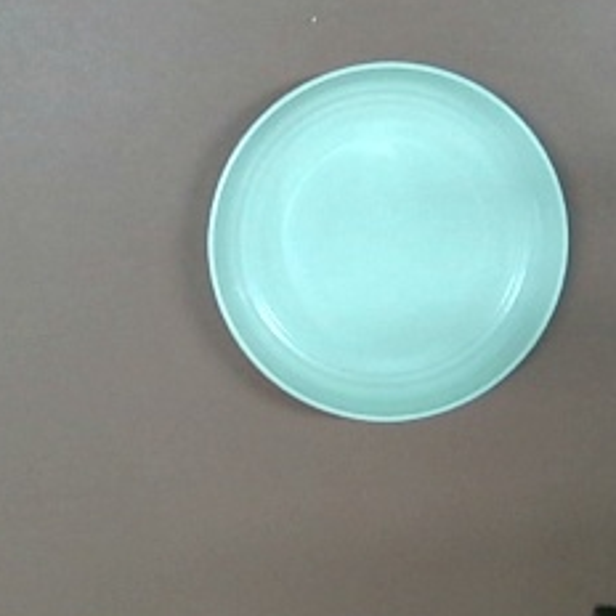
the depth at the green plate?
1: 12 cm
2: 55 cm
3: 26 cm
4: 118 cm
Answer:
2
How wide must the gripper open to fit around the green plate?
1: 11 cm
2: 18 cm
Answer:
2
